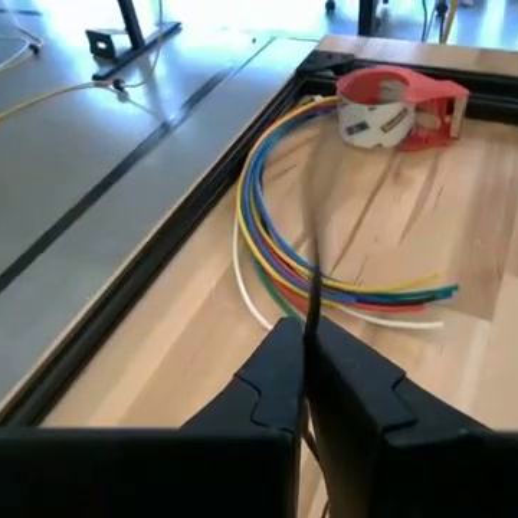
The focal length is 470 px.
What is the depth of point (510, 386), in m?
0.314
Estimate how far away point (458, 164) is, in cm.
47.5
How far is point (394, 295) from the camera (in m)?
0.359
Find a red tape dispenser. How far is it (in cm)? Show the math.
Position in the image: (399, 107)
Edge pixels: (338, 104), (463, 112)
Apparent size = sqrt((463 - 338)^2 + (112 - 104)^2) = 125 px
Physical size ≈ 12.7 cm
Distance = focal length * physical size / apparent size = 470 * 12.7 / 125 = 47.8 cm
